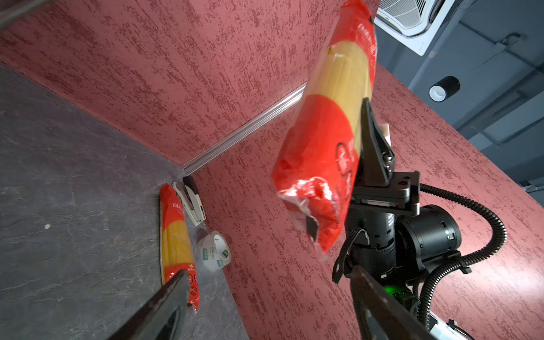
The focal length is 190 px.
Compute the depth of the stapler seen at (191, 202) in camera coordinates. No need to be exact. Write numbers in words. Sixty-one centimetres
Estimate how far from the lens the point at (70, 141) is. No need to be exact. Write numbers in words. Thirty-six centimetres
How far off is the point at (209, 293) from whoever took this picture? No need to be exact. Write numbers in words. Forty-nine centimetres
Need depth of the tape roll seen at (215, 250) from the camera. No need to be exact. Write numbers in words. Fifty-five centimetres
